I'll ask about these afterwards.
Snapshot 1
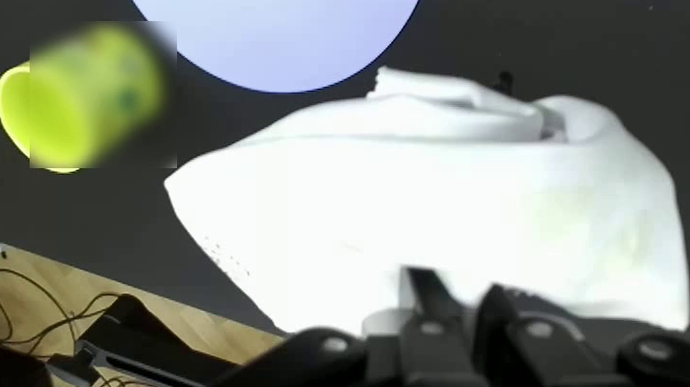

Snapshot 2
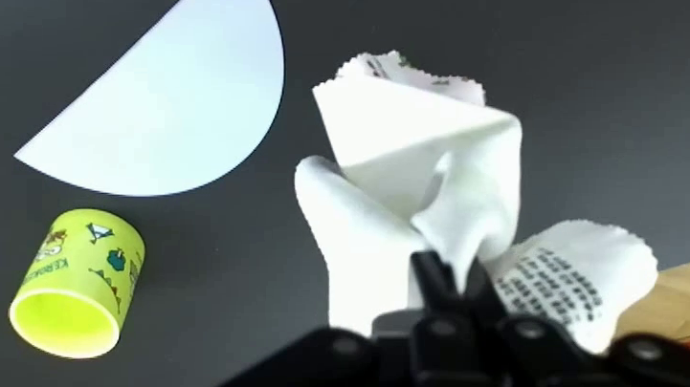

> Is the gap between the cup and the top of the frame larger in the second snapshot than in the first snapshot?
yes
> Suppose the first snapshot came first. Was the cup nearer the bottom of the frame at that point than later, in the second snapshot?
no
